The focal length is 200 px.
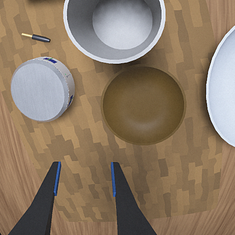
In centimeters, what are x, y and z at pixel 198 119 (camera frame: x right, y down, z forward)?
(11.3, 0.2, 26.9)

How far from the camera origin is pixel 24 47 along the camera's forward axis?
25.2 cm

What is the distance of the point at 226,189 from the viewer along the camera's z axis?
31.4 centimetres

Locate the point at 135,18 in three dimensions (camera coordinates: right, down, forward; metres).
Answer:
(0.024, -0.116, 0.222)

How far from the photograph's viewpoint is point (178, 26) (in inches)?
8.83

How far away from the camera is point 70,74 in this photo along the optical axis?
10.05 inches

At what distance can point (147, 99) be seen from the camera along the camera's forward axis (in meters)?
0.262

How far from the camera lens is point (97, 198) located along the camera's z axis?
0.350m

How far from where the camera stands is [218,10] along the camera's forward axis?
0.209 meters

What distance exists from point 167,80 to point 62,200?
29.1cm

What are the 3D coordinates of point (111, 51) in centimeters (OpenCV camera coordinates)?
(-0.5, -7.0, 20.9)

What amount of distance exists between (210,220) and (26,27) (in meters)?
0.467

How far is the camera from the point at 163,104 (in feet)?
0.861

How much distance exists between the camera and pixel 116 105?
10.50 inches
